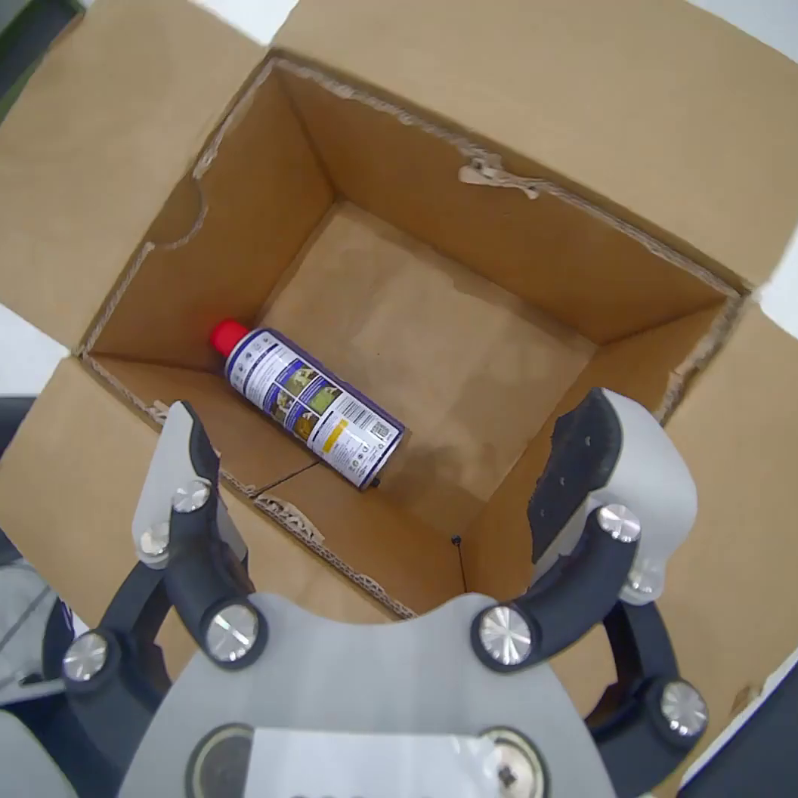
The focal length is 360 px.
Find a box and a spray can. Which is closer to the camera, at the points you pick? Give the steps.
Box: pixel (518, 249), depth ≈ 25.3 cm
Spray can: pixel (311, 403), depth ≈ 28.9 cm
Compare the depths: 25.3 < 28.9
Closer: box
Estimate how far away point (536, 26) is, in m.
0.174
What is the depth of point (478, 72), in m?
0.181
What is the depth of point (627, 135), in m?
0.167
